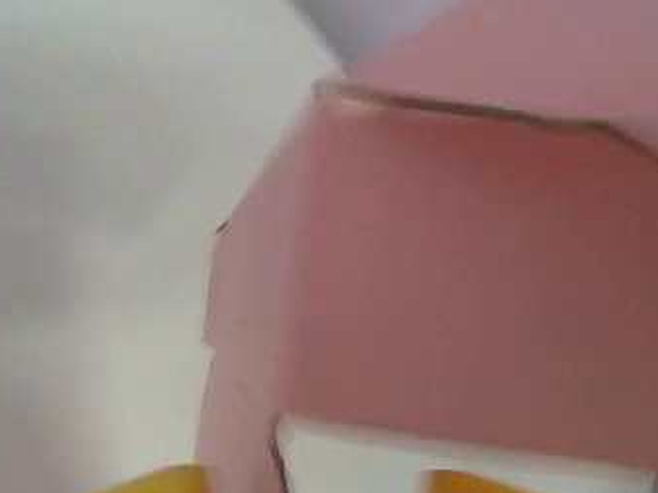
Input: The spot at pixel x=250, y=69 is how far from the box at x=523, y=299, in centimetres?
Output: 50.7
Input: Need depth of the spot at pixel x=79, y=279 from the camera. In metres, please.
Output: 0.329
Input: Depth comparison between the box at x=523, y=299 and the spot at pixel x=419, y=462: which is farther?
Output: spot at pixel x=419, y=462
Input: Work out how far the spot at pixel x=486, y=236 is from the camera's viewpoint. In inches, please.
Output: 3.2
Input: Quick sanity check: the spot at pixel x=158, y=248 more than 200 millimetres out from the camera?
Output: yes
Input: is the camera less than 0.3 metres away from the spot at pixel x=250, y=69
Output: no
